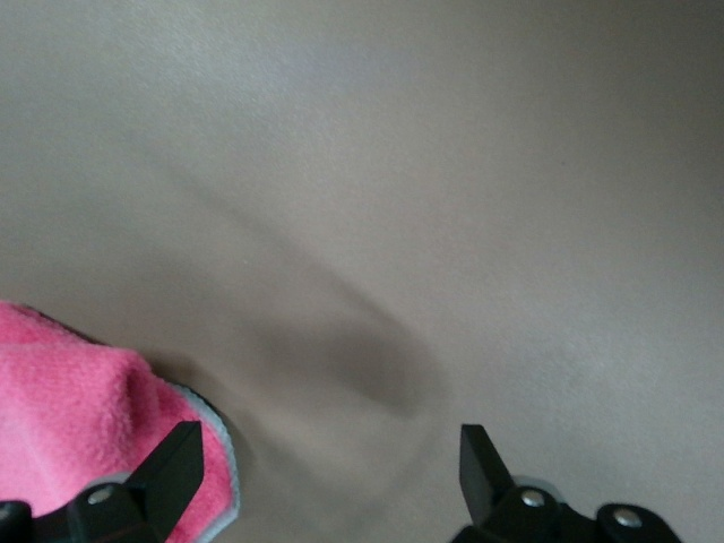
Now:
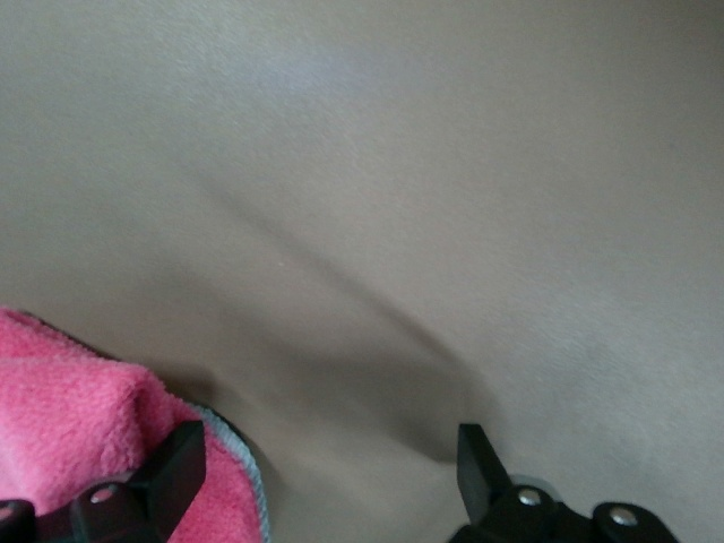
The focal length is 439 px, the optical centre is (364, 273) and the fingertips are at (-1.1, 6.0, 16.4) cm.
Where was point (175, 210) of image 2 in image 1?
[161, 209]
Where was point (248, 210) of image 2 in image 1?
[228, 207]
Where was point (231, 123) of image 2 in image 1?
[219, 123]
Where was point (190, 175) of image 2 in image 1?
[176, 175]
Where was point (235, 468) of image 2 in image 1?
[210, 436]
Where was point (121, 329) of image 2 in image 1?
[110, 319]
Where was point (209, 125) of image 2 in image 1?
[198, 124]
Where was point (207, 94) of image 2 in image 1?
[197, 93]
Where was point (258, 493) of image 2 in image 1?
[229, 456]
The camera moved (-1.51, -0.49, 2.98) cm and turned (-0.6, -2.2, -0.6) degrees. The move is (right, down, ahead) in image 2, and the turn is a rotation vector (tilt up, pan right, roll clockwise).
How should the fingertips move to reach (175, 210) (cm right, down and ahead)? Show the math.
In image 1: (161, 209)
Lens distortion: small
Without the rotation = (161, 209) rotated by (0.6, 2.2, 0.6) degrees = (182, 203)
Parallax in x = 182 - 175 = 7 px, too small to triangulate
Estimated depth: about 14.9 cm
Right of the camera = (x - centre x) * depth / focal length = (175 - 364) * 14.9 / 439 = -6.4 cm
Down from the camera = (y - centre y) * depth / focal length = (210 - 273) * 14.9 / 439 = -2.1 cm
Offset = (right, down, depth) - fingertips = (-6.4, -2.1, 14.9) - (-1.1, 6.0, 16.4) = (-5.3, -8.1, -1.5) cm
Between the fingers? no
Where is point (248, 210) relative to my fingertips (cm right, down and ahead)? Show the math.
In image 1: (228, 207)
Lens distortion: small
Without the rotation = (228, 207) rotated by (0.6, 2.2, 0.6) degrees = (247, 202)
Parallax in y = 202 - 210 = -8 px, too small to triangulate
Estimated depth: about 14.8 cm
Right of the camera = (x - centre x) * depth / focal length = (248 - 364) * 14.8 / 439 = -3.9 cm
Down from the camera = (y - centre y) * depth / focal length = (210 - 273) * 14.8 / 439 = -2.1 cm
Offset = (right, down, depth) - fingertips = (-3.9, -2.1, 14.8) - (-1.1, 6.0, 16.4) = (-2.8, -8.1, -1.6) cm
Between the fingers? no
